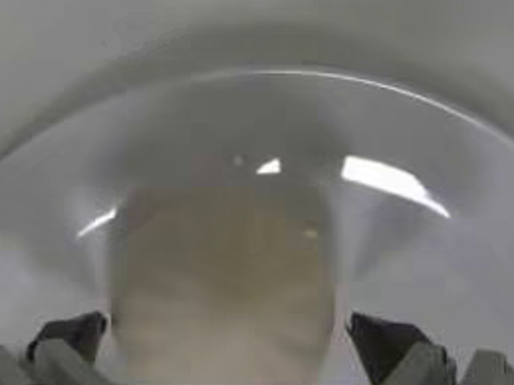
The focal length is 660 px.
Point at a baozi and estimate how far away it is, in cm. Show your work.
Position in the image: (221, 284)
Edge pixels: (112, 286), (330, 286)
Apparent size = 330 - 112 = 218 px
Physical size ≈ 8.2 cm
Distance from the camera = focal length * physical size / apparent size = 660 * 8.2 / 218 = 24.8 cm
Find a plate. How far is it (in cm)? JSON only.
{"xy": [509, 262], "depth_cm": 24.7}
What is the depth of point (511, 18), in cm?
26.4
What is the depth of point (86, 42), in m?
0.254
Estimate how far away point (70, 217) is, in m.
0.237
